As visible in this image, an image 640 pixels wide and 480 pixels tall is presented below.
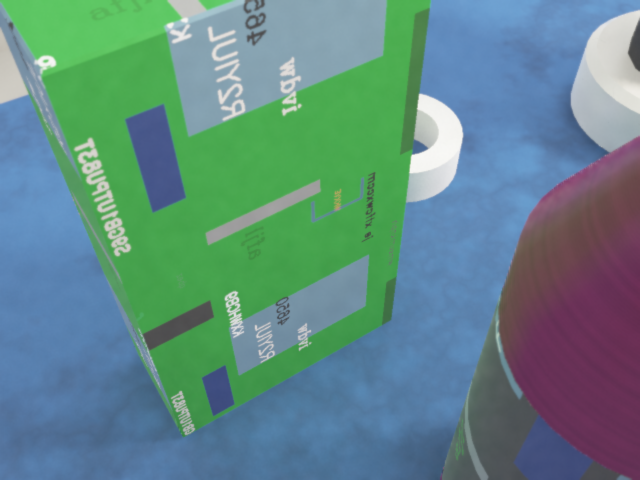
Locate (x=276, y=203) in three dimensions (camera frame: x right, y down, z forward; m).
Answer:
(-0.012, -0.010, 0.193)

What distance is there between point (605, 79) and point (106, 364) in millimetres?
245

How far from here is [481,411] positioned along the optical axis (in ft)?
0.555

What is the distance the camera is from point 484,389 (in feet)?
0.542

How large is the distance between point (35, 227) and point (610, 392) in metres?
0.265

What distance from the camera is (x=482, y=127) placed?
1.160 feet

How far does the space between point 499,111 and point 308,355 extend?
0.558ft

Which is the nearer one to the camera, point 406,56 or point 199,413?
point 406,56

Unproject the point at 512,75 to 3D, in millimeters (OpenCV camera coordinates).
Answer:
(100, -86, 377)

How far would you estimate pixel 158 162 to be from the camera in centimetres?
16.0

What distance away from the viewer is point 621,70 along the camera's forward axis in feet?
1.065

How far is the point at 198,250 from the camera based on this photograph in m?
0.189

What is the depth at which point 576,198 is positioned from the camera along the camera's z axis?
12.9cm

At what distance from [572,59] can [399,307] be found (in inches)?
7.33

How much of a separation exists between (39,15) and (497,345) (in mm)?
113

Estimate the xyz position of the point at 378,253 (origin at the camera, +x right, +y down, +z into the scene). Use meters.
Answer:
(0.020, 0.005, 0.243)

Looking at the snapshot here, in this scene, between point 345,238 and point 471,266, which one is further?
point 471,266

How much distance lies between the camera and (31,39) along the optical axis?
136 millimetres

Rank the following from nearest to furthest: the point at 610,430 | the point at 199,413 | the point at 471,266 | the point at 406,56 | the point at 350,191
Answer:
1. the point at 610,430
2. the point at 406,56
3. the point at 350,191
4. the point at 199,413
5. the point at 471,266

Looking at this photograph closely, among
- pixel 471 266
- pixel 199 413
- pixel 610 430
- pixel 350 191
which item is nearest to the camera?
pixel 610 430

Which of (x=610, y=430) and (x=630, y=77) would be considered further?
(x=630, y=77)

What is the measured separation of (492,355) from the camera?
0.514 feet

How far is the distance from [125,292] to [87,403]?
0.326 feet
